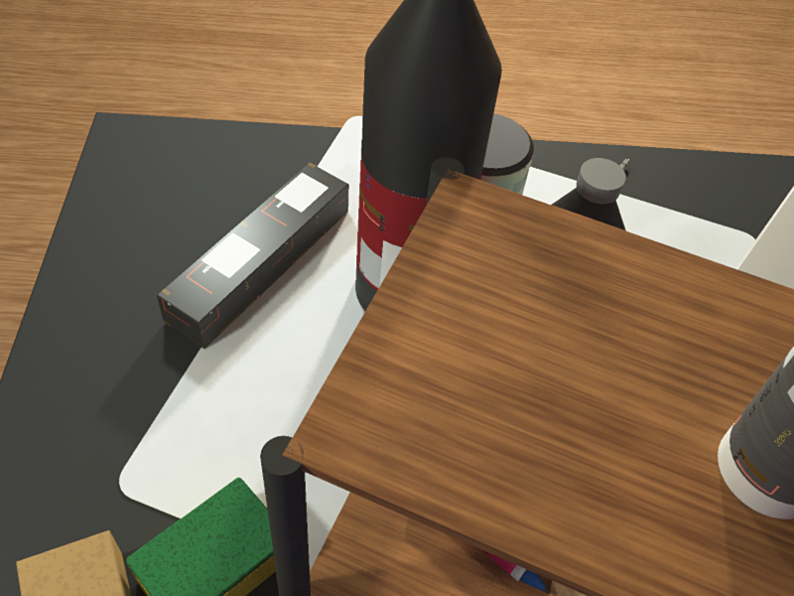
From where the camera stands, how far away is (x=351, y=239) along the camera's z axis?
751 millimetres

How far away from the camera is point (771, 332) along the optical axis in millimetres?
449

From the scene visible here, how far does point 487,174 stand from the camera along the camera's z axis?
661 millimetres

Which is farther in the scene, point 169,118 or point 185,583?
point 169,118

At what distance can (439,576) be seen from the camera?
0.565 metres

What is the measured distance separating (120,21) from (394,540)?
203.8 cm

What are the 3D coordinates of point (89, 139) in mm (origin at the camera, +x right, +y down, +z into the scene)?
(-295, -152, 809)

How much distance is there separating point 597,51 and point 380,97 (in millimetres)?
1949

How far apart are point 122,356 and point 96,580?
19.8 cm

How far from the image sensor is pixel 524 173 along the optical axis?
679mm

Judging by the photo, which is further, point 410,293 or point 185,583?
point 185,583

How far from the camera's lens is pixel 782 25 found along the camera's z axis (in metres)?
2.442

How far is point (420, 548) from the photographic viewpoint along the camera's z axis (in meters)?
0.576

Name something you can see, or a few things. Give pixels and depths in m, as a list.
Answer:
- box [253,255]: 0.685 m

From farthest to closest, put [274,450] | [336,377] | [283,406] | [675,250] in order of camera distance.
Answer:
[283,406] → [675,250] → [336,377] → [274,450]

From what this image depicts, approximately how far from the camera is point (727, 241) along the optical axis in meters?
0.780

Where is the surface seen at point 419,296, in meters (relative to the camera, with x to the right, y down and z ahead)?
(0.012, -0.001, 0.449)

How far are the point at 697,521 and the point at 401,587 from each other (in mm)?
240
